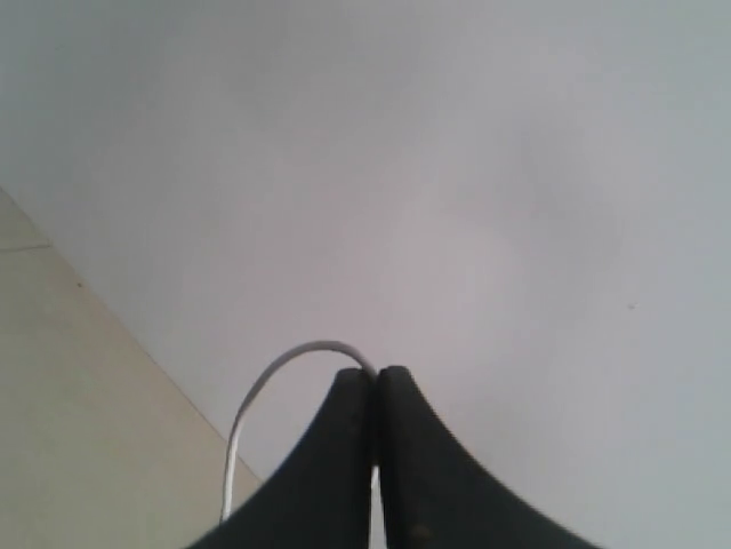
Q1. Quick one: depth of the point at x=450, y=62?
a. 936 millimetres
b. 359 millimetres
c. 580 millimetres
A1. c.

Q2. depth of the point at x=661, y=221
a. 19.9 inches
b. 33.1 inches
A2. a.

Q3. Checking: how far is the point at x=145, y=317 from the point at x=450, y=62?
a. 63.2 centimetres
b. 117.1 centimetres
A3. a.

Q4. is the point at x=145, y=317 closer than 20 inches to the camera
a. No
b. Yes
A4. a.

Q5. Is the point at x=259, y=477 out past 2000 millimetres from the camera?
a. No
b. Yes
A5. a.

